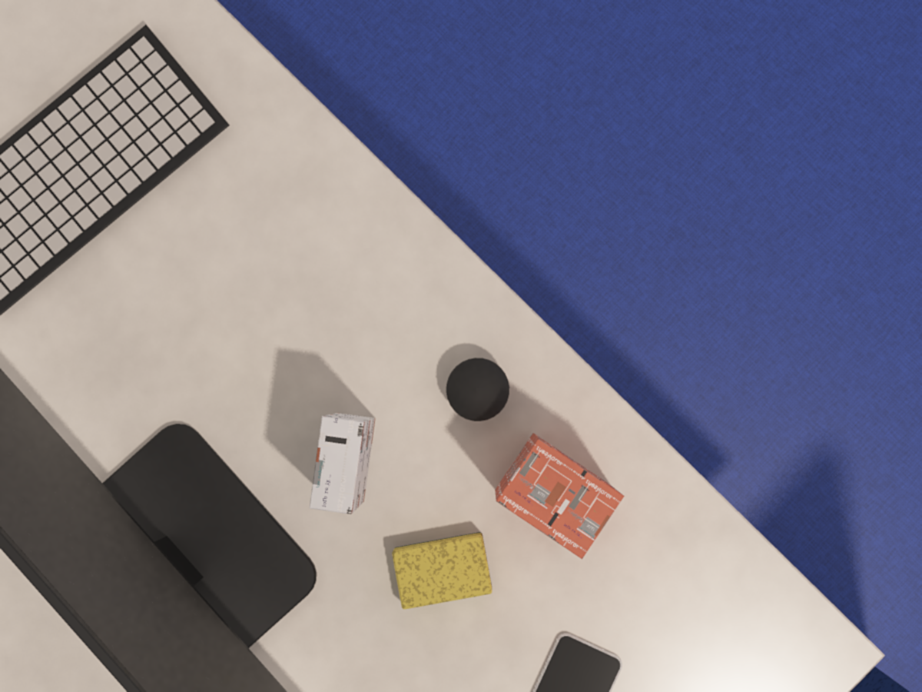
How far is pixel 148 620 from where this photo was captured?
137.0 centimetres

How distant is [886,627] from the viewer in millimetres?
2375

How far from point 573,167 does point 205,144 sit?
2.614 ft

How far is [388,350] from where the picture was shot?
1.72 m

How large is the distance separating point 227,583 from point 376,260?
0.35 metres

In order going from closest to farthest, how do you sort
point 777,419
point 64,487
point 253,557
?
point 64,487 < point 253,557 < point 777,419

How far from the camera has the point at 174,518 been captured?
5.593ft

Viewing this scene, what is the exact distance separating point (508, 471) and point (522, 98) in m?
0.85

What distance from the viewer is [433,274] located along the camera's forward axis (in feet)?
5.63

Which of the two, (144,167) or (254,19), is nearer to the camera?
(144,167)

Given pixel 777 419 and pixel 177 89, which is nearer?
pixel 177 89

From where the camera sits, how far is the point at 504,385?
65.53 inches

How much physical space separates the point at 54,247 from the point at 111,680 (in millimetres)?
435

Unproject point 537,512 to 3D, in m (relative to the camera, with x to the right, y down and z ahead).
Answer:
(0.069, 0.149, 1.539)

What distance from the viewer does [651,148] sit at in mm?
2394

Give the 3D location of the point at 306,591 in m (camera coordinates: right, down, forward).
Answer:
(-0.154, 0.244, 1.701)

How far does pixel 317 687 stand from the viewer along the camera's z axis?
1.71 m
